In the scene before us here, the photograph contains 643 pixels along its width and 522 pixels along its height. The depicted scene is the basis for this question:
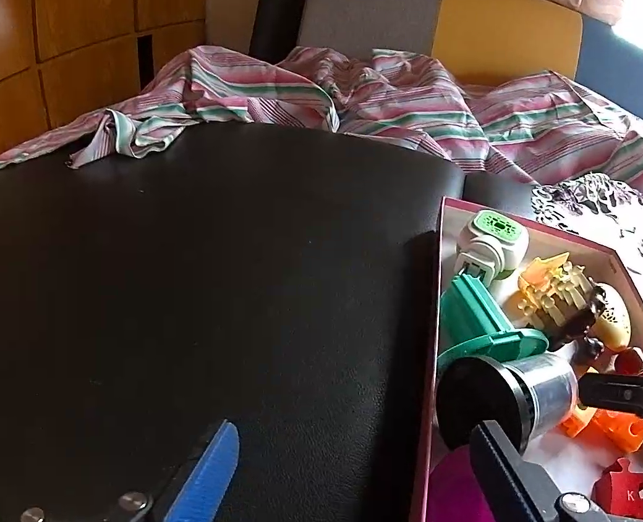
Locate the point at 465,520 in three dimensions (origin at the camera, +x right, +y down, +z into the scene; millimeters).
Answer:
(53, 95, 110)

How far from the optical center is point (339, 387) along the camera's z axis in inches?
8.25

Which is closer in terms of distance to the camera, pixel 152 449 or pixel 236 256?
pixel 152 449

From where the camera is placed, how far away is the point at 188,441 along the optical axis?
0.177m

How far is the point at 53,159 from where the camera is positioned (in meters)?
0.519

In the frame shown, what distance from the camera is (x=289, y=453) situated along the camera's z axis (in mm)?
175

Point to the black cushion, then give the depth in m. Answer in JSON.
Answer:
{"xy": [140, 291], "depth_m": 0.269}

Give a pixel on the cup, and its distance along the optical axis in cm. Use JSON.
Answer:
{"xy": [503, 398], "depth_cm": 14.7}

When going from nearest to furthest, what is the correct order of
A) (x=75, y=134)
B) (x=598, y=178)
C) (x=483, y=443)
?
(x=483, y=443), (x=598, y=178), (x=75, y=134)

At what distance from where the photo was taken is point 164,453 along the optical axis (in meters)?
0.170

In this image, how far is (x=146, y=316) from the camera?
0.814 feet

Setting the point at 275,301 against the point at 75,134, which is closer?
the point at 275,301

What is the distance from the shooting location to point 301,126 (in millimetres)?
563

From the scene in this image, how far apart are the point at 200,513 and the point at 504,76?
1.042 m

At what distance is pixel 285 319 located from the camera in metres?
0.250

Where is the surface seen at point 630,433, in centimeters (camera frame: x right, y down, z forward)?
(18.3, 9.5, 15.2)

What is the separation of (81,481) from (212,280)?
170mm

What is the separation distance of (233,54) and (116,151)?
0.341 metres

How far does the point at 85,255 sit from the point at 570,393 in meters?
0.384
